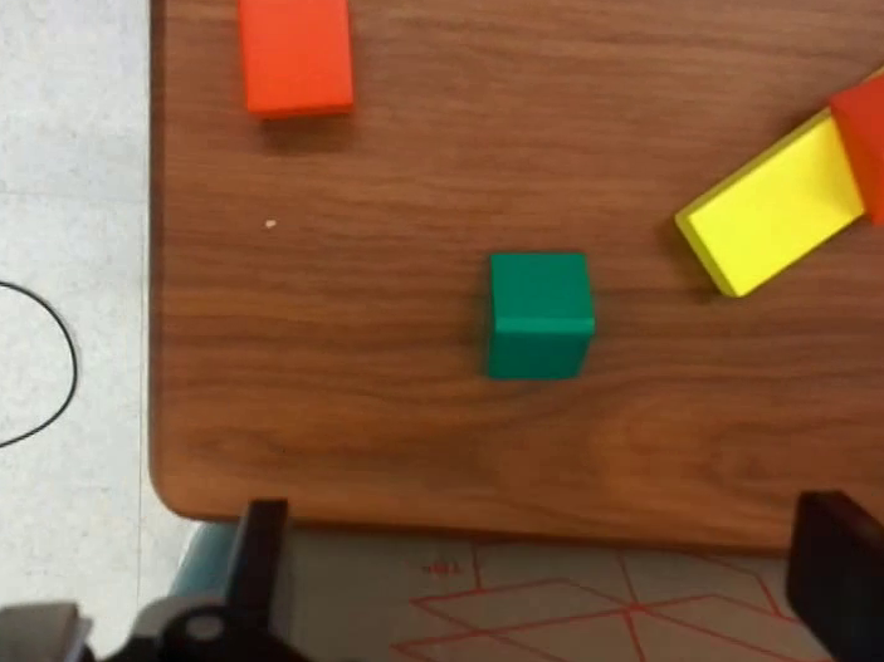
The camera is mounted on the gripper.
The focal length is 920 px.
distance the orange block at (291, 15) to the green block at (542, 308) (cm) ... 10
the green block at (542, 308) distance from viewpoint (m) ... 0.27
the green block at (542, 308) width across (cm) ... 3
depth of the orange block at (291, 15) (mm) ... 237
